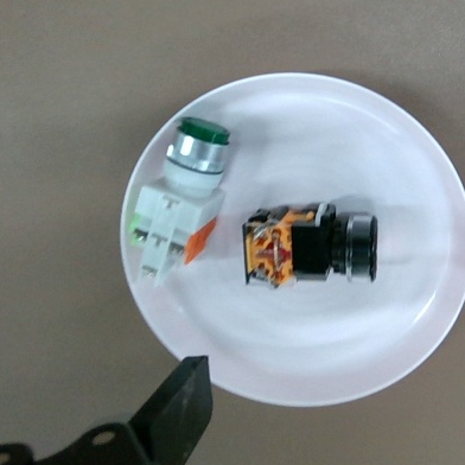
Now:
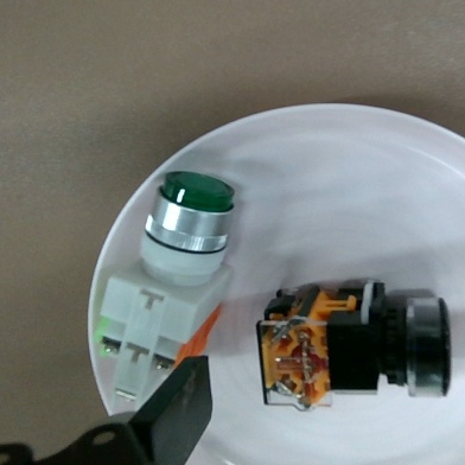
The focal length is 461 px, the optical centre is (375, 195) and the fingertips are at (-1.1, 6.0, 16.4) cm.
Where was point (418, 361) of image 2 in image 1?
[353, 255]
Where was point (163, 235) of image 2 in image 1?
[179, 158]
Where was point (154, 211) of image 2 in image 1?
[174, 142]
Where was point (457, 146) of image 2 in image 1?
[392, 110]
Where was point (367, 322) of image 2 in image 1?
[319, 225]
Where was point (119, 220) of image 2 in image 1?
[146, 150]
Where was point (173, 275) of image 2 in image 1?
[186, 188]
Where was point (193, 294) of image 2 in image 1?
[200, 201]
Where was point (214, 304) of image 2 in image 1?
[212, 214]
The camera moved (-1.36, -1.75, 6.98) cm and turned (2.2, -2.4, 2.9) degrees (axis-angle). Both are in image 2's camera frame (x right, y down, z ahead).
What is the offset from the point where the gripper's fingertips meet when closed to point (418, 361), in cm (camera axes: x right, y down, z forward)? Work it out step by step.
Same point in image 1: (353, 255)
Lens distortion: small
Without the rotation = (353, 255) rotated by (-2.2, 2.4, -2.9) degrees = (376, 274)
Parallax in y = 274 - 361 = -87 px
Pixels from centre = 274 - 195 = 79 px
Depth = (focal length * move down - pixels from centre * move ahead) / parallax = (461 * (-1.75) - 79 * 6.98) / (-87) = (-806.75 - 551.42) / (-87) = -1358.17 / (-87) = 15.6 cm
Right of the camera = (x - centre x) * depth / focal length = (418 - 375) * 15.6 / 461 = 1.5 cm
Down from the camera = (y - centre y) * depth / focal length = (361 - 195) * 15.6 / 461 = 5.6 cm
Offset = (right, down, depth) - fingertips = (1.5, 5.6, 15.6) - (-1.1, 6.0, 16.4) = (2.6, -0.4, -0.8) cm
Is that point where the fingertips would close? maybe
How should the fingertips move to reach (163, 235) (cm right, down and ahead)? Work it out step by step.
Same point in image 1: (179, 158)
Lens distortion: small
Without the rotation = (179, 158) rotated by (-2.2, 2.4, -2.9) degrees = (201, 186)
Parallax in y = 186 - 235 = -49 px
Pixels from centre = 186 - 195 = -9 px
Depth = (focal length * move down - pixels from centre * move ahead) / parallax = (461 * (-1.75) - (-9) * 6.98) / (-49) = (-806.75 - (-62.82)) / (-49) = -743.93 / (-49) = 15.2 cm
Right of the camera = (x - centre x) * depth / focal length = (163 - 375) * 15.2 / 461 = -7.0 cm
Down from the camera = (y - centre y) * depth / focal length = (235 - 195) * 15.2 / 461 = 1.3 cm
Offset = (right, down, depth) - fingertips = (-7.0, 1.3, 15.2) - (-1.1, 6.0, 16.4) = (-5.9, -4.7, -1.2) cm
Is that point where the fingertips would close? no
